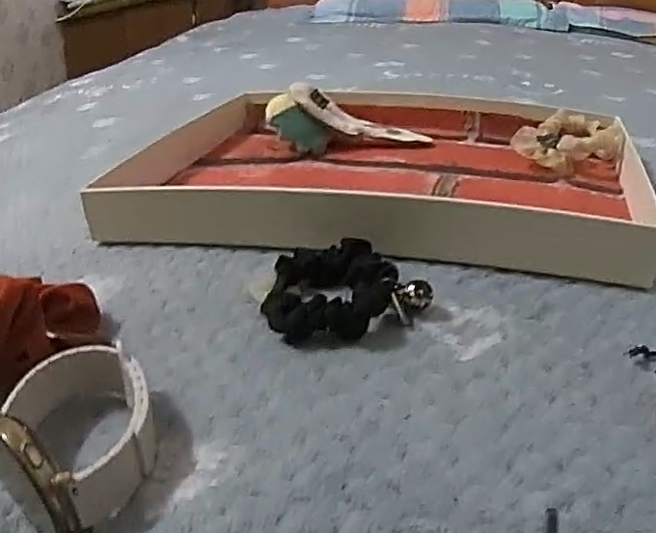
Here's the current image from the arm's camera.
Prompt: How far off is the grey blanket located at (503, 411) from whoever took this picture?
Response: 20.0 centimeters

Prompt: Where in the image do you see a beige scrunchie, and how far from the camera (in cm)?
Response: (565, 141), 39.7 centimeters

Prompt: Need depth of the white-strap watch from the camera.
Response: 20.9 centimeters

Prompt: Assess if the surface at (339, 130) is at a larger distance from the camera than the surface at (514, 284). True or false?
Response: True

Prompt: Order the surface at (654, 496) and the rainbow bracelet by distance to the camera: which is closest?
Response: Not in view

